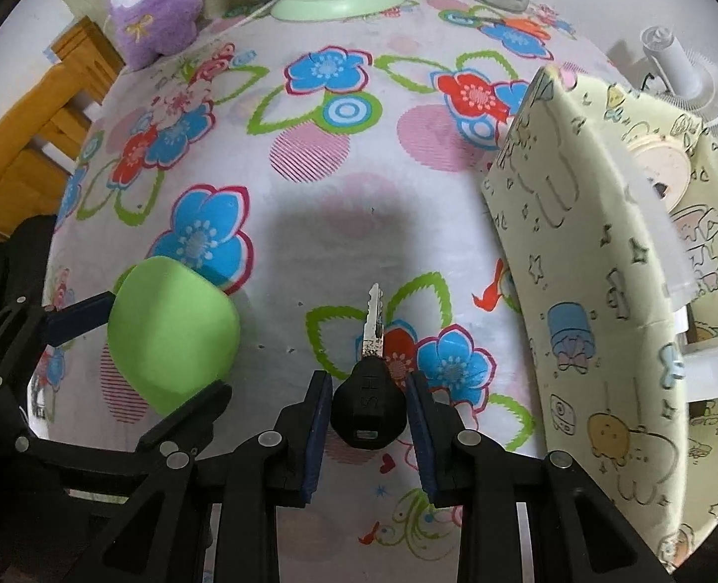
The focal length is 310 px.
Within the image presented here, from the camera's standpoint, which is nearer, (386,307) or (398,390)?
(398,390)

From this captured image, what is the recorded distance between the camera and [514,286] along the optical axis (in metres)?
0.154

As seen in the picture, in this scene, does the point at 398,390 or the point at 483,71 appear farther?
the point at 483,71

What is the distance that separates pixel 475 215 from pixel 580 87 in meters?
0.099

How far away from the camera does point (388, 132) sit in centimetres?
18.6

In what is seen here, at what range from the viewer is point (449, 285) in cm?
15.7

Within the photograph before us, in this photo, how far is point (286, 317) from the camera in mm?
159

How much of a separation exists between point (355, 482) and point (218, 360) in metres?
0.091

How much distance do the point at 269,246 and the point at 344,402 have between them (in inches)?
3.91

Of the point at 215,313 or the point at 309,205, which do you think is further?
the point at 309,205

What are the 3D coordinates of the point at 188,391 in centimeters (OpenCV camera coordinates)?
(-8.2, 4.7, 12.5)

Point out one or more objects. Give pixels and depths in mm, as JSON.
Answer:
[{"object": "yellow-green patterned storage box", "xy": [593, 261], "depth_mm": 78}, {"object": "key", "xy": [368, 405], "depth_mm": 115}]

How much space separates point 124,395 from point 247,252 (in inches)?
5.19

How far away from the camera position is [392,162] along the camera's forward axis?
17.9cm

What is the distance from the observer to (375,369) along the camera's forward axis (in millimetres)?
123

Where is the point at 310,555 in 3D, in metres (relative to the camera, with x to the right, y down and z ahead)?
(-0.029, 0.148, 0.123)

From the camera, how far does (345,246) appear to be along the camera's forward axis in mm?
167

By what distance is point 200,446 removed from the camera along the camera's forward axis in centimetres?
9.8
